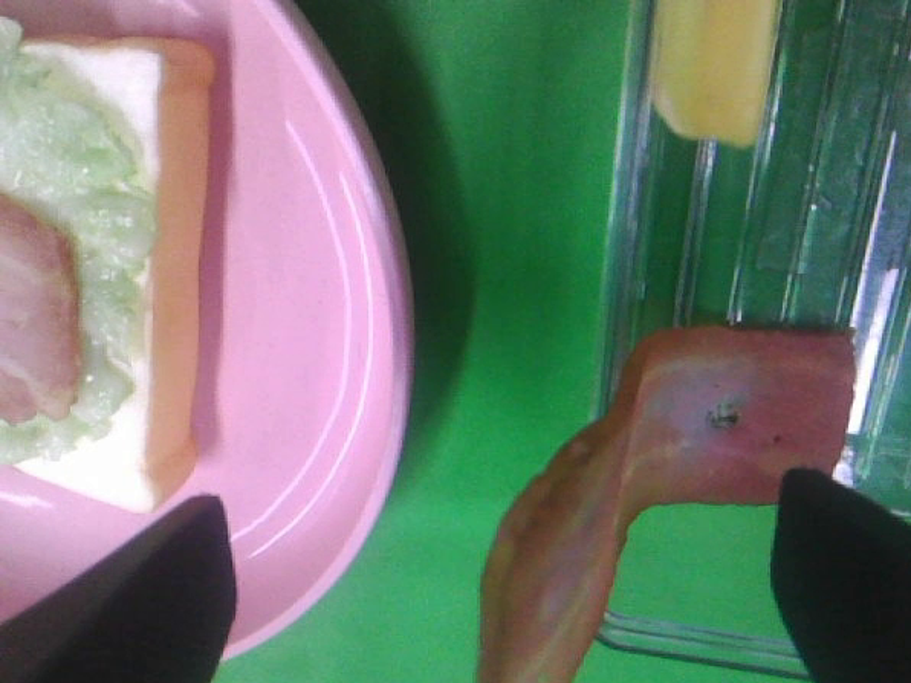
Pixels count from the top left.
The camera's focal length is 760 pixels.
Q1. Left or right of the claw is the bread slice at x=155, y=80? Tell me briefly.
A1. Aligning the TCP with the bread slice at x=155, y=80 requires a shift to the left.

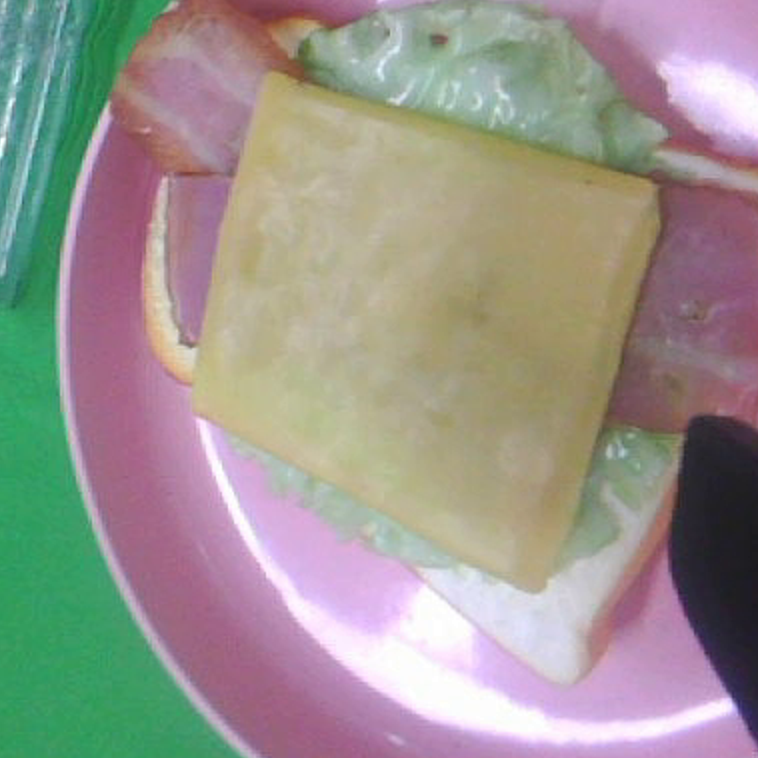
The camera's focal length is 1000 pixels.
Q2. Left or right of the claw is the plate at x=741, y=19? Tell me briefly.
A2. Aligning the TCP with the plate at x=741, y=19 requires a shift to the right.

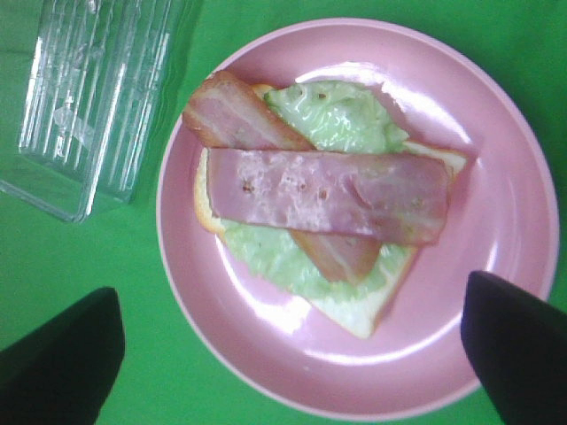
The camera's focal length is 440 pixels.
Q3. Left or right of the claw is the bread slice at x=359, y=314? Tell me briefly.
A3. Aligning the TCP with the bread slice at x=359, y=314 requires a shift to the right.

